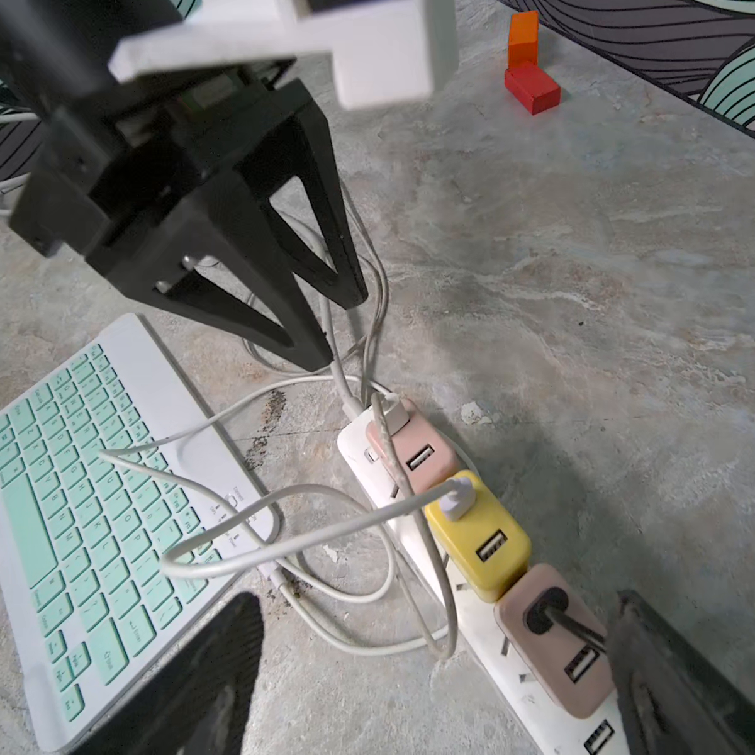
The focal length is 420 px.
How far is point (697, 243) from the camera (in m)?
0.294
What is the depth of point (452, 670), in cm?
20.6
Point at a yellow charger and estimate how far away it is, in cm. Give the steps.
Pixel: (486, 543)
Edges: (451, 557), (507, 511)
Span in pixels = √((507 − 451)² + (557 − 511)²) = 72 px
Actual span ≈ 2.8 cm
Distance = focal length × actual span ÷ span in pixels = 420 × 2.8 ÷ 72 = 16.3 cm
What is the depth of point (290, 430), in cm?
28.6
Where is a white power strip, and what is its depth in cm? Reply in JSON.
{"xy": [541, 719], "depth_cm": 16.1}
